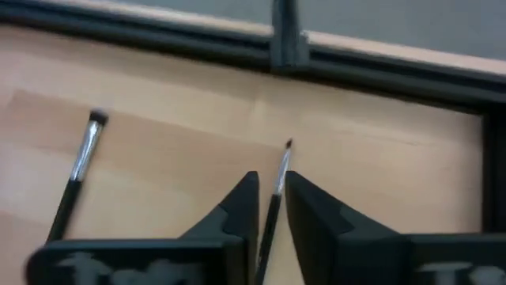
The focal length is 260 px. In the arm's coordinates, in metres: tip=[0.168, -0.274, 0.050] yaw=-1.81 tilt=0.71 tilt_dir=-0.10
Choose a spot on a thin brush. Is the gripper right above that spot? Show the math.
Thin brush: pixel (276, 190)
Where the gripper would land: (279, 199)
Gap right in the image ≈ -0.001 m
Gap up in the image ≈ 0.006 m
Image right, in the arm's axes = (cos(yaw), sin(yaw)) = (cos(-1.81), sin(-1.81)) = (-0.237, -0.972)
Image up, in the arm's axes = (-sin(yaw), cos(yaw)) = (0.972, -0.237)
Move = gap right · image right + gap up · image up = -0.001 · (-0.237, -0.972) + 0.006 · (0.972, -0.237) = (0.006, 0.000) m
Target = tip + move = (0.168, -0.274) + (0.006, 0.000) = (0.174, -0.274) m
Distance to move = √(0.006² + 0.000²) = 0.006 m
Lined up (within 0.02 m)? 0.006 < 0.02, so yes
